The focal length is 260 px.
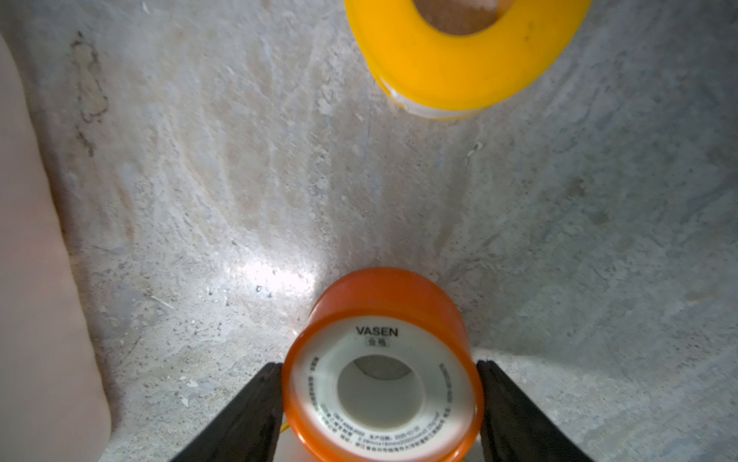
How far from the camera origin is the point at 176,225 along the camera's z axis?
0.351ft

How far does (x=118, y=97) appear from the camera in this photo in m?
0.096

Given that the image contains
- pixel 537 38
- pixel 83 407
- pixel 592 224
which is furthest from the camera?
pixel 83 407

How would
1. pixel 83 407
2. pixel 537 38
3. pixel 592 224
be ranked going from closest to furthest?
pixel 537 38
pixel 592 224
pixel 83 407

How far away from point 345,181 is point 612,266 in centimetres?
10.3

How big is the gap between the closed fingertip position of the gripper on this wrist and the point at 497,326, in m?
0.053

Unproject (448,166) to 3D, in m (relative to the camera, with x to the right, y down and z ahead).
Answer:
(0.026, -0.020, 0.092)

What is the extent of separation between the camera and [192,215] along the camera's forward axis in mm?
105

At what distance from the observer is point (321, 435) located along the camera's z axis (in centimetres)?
9.3

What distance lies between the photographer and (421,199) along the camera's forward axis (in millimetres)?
96

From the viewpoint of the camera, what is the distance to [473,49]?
6.6 centimetres

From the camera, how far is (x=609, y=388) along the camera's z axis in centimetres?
10.8

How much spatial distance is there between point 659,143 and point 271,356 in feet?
0.544

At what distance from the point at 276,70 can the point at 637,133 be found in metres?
0.122

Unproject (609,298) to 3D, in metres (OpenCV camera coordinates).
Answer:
(0.089, 0.025, 0.099)

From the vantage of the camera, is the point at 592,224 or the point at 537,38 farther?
the point at 592,224

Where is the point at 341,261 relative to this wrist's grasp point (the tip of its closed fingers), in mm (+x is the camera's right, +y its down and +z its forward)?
(-14, -38, 9)

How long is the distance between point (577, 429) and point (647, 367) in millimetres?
38

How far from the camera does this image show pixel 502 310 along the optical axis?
0.104 metres

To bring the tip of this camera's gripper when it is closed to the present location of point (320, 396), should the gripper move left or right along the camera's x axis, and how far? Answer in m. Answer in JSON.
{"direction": "left", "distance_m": 0.019}

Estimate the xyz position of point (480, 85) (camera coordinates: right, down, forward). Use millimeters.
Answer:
(28, -35, 68)

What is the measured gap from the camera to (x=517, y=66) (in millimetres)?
66

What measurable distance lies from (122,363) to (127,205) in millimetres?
78

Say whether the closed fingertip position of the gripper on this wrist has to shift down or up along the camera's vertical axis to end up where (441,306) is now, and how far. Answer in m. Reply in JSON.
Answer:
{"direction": "up", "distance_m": 0.025}

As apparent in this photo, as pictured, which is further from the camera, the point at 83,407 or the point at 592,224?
the point at 83,407

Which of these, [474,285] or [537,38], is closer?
[537,38]

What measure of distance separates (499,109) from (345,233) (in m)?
0.067
